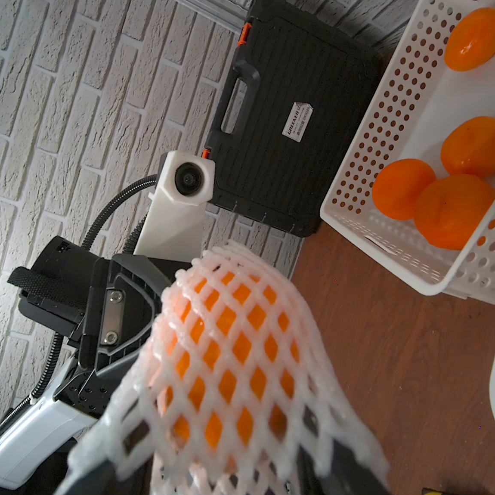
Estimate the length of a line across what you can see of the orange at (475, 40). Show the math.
Real size: about 5.4 cm
Edges: (458, 23), (491, 56)
Size in pixels = sqrt((491 - 458)^2 + (56 - 23)^2) = 47 px
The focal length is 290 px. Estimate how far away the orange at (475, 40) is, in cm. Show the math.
Depth = focal length * real size / size in pixels = 290 * 5.4 / 47 = 33.3 cm
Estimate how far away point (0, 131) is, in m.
0.586
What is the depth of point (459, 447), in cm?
26.7
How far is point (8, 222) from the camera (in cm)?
61.1
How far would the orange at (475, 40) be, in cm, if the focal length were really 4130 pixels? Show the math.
Depth = focal length * real size / size in pixels = 4130 * 5.4 / 47 = 474.5 cm
